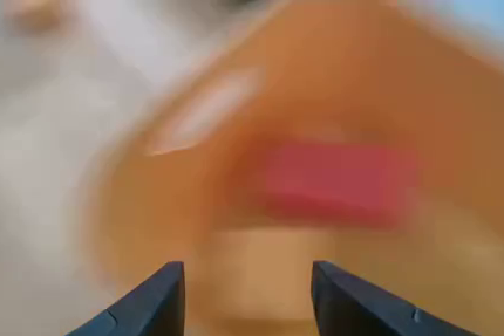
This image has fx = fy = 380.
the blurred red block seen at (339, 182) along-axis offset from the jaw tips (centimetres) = 6
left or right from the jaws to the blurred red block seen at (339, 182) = right
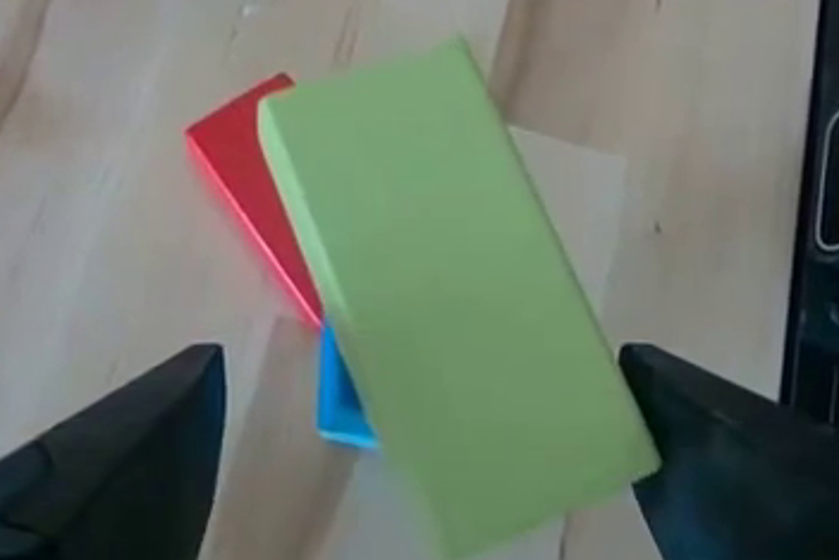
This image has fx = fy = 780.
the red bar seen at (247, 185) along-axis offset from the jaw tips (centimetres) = 9
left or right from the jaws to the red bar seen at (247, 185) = left
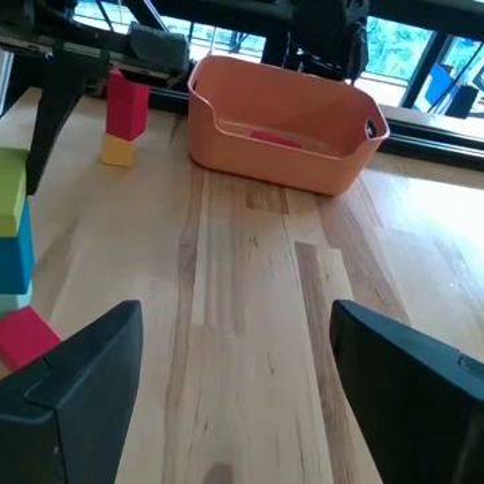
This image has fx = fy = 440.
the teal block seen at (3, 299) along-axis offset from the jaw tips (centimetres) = 14
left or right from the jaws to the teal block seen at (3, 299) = left
